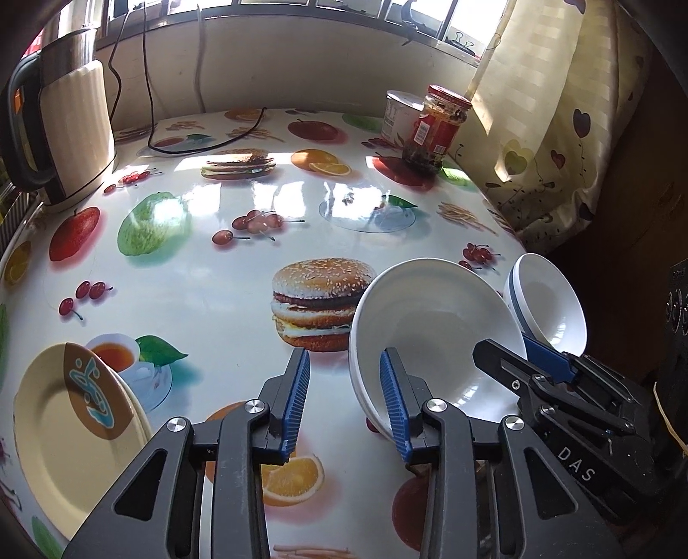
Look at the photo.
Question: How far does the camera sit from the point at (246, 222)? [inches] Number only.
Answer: 9.1

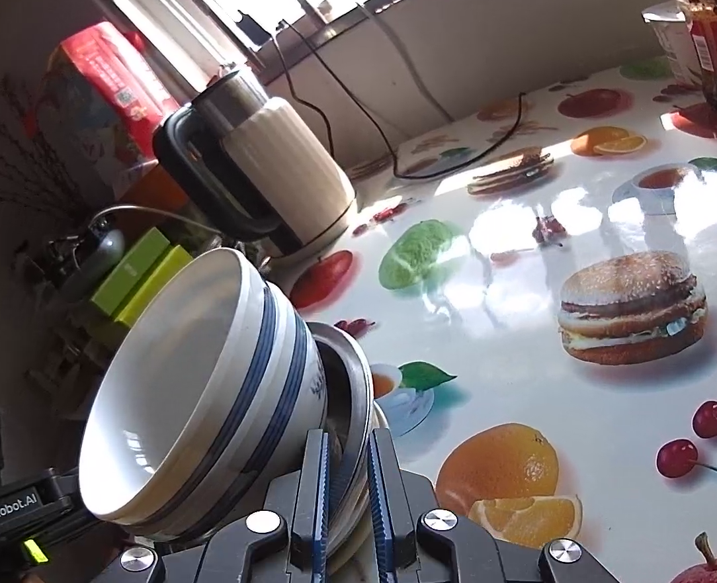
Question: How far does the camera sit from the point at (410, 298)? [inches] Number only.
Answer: 12.6

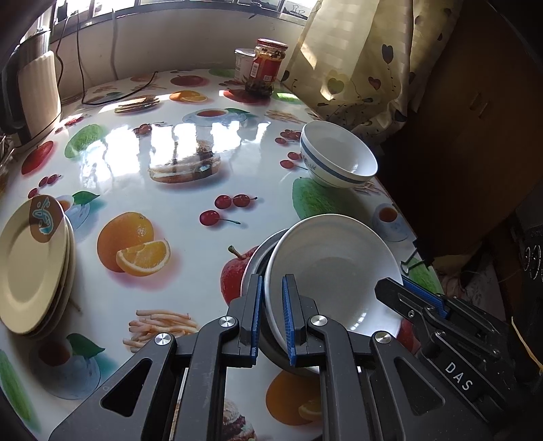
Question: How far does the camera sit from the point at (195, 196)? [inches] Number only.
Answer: 8.4

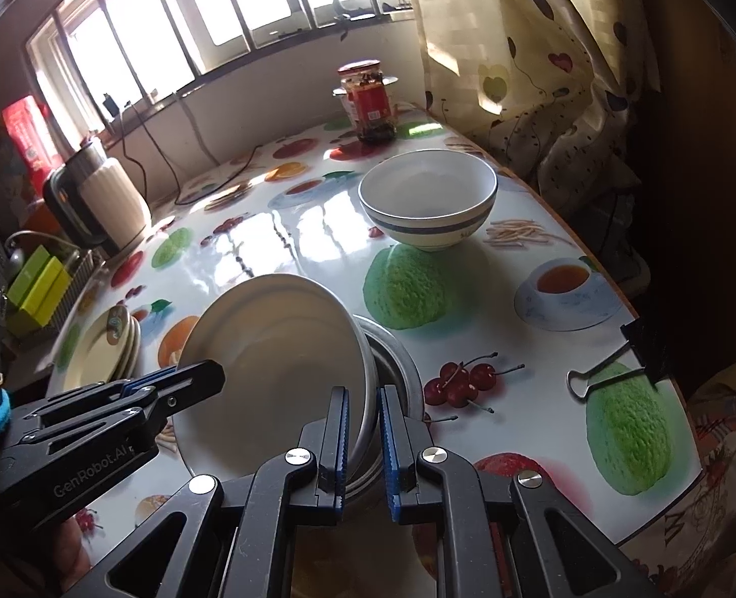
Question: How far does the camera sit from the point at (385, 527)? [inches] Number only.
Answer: 5.3

